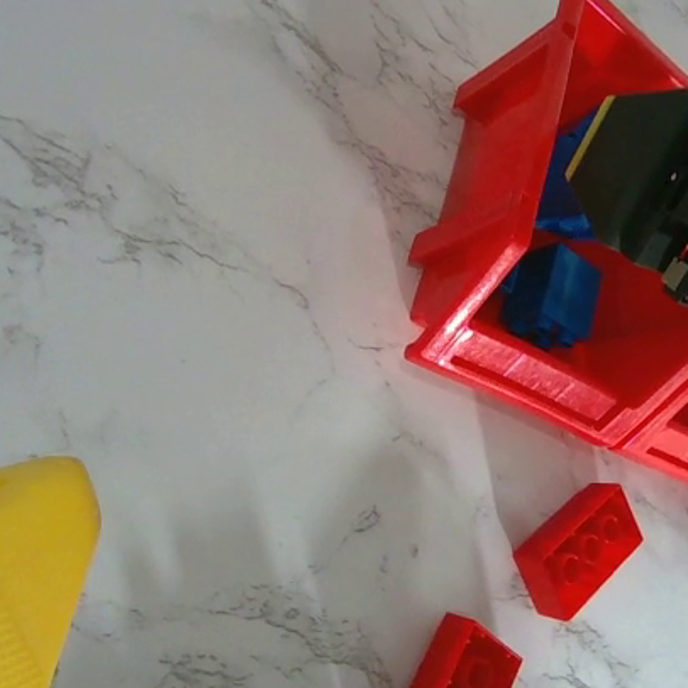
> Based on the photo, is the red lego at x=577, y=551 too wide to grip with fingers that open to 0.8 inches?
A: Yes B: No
A
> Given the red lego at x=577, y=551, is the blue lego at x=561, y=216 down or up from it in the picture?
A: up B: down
A
